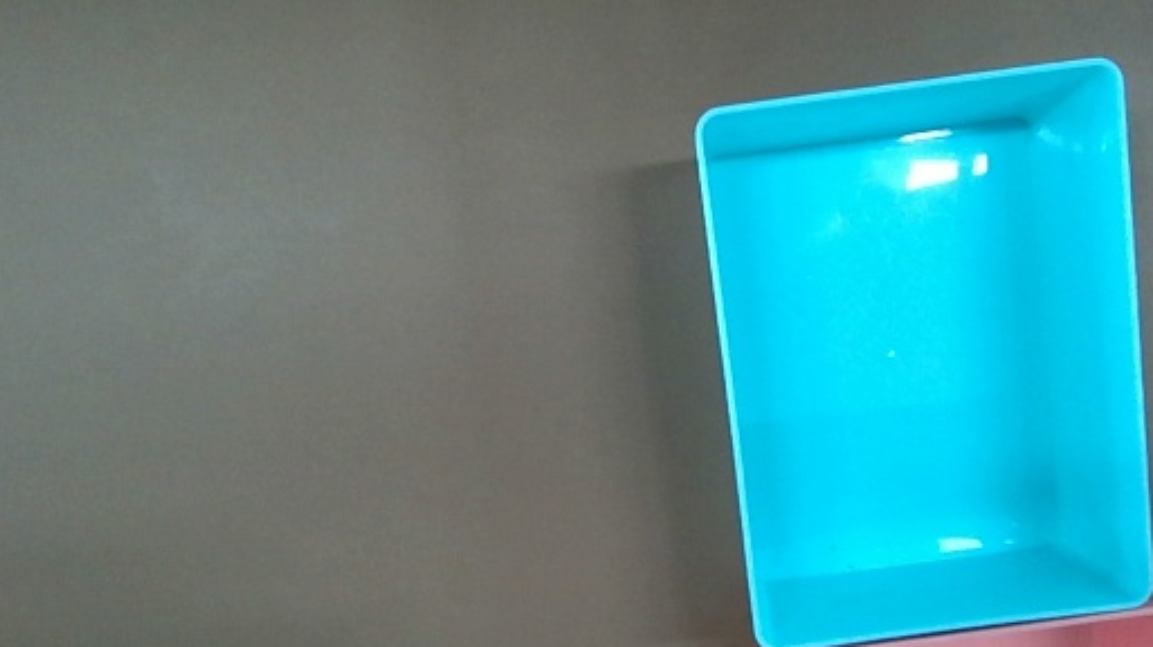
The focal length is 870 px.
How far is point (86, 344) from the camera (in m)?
0.594
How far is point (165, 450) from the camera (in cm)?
60.3
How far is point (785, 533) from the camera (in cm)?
60.6
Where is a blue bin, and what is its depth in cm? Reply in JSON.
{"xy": [922, 241], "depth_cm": 58.2}
